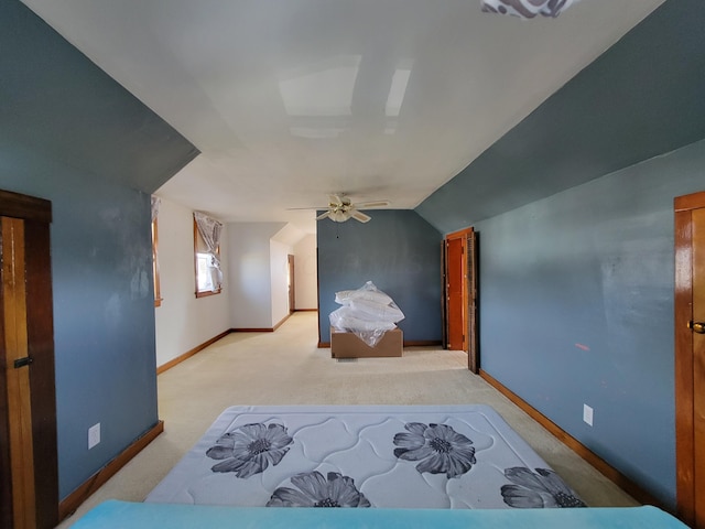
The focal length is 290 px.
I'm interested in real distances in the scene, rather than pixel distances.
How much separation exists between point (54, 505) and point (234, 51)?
2.48m

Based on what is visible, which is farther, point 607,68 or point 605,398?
point 605,398

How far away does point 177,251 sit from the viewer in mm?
4359

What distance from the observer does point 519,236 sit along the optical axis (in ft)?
9.35

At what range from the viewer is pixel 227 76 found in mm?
1430

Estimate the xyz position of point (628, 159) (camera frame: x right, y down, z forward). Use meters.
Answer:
(1.59, -0.61, 1.67)

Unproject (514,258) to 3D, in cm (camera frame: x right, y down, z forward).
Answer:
(165, -6, 293)

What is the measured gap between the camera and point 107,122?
1.63m

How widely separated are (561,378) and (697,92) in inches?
76.3

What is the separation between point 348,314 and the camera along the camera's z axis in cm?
439

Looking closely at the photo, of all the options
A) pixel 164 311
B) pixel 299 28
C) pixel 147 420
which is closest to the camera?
pixel 299 28

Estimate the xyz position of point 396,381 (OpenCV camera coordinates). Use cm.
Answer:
(52, 140, 345)

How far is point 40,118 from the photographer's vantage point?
1.37m

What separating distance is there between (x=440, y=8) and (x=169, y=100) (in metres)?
1.47

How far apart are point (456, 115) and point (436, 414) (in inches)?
76.2

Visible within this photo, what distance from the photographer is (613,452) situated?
1804 millimetres

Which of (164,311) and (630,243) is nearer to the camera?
(630,243)

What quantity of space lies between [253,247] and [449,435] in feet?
17.6

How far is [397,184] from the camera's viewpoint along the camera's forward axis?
11.3ft

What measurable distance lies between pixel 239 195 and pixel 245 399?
2500mm

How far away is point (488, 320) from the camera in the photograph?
350 centimetres

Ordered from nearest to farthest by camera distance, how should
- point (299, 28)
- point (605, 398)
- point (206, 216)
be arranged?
point (299, 28), point (605, 398), point (206, 216)

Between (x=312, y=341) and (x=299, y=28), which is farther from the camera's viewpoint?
(x=312, y=341)
